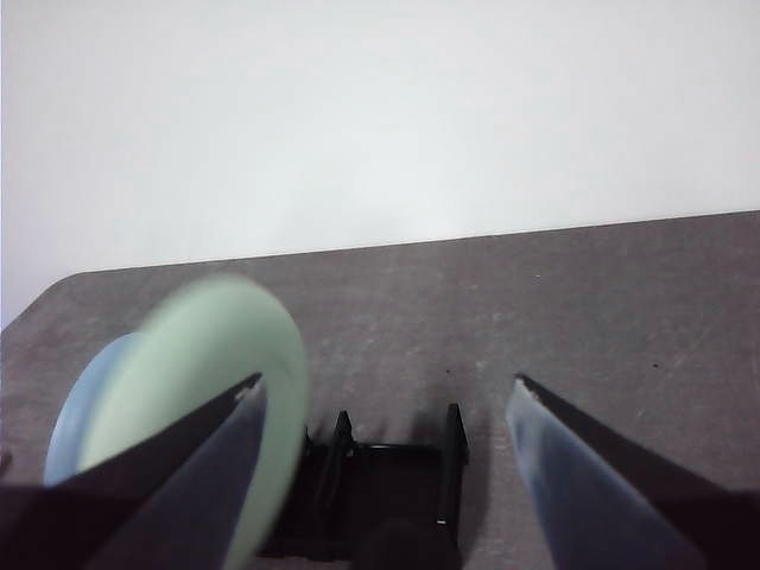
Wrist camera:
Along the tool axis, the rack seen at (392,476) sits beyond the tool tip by 31.7cm.
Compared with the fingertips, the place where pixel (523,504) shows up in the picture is lower.
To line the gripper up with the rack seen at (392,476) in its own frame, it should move 0.4cm right and 30.4cm down.
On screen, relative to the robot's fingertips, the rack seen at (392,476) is lower.
